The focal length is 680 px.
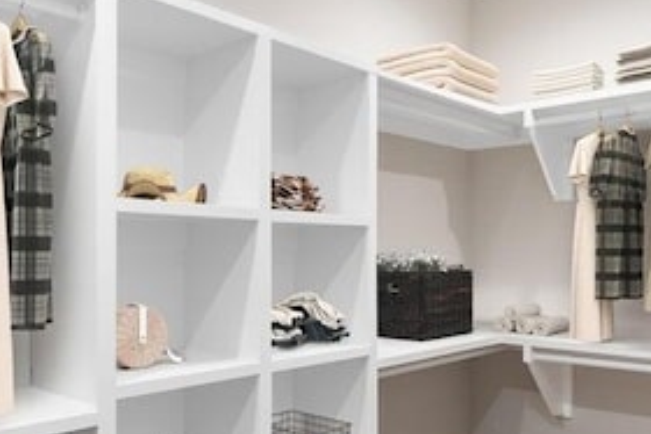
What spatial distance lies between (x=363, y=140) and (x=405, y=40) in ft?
3.34

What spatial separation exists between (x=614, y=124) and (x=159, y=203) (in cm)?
195

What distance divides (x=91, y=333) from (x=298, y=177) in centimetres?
87

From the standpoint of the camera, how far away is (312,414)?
221 centimetres

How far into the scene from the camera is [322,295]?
2213 mm

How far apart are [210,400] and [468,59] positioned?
5.25 ft

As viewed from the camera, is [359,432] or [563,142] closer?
[359,432]

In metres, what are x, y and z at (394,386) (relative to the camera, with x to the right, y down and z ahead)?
(0.29, 0.73, 2.86)

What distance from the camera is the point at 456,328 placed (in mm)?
2602

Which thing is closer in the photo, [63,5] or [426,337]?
[63,5]

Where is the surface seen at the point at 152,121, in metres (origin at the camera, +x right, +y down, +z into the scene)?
(-0.49, -0.27, 1.96)

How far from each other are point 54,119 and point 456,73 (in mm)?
1553

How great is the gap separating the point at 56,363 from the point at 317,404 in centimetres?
92

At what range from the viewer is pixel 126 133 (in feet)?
6.26

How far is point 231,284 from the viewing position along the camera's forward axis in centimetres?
185

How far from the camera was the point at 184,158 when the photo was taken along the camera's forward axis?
2.02m

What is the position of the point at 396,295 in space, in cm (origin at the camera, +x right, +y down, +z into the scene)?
(27, 30, 254)

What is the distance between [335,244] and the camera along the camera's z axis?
2192 mm

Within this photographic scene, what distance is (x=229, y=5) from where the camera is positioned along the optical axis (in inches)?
88.8

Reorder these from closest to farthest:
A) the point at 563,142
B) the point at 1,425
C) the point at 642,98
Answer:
the point at 1,425, the point at 642,98, the point at 563,142

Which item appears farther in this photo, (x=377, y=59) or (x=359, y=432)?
(x=377, y=59)

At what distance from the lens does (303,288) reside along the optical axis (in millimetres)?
2283

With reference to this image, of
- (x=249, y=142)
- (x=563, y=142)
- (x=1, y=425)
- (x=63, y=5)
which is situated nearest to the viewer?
(x=1, y=425)
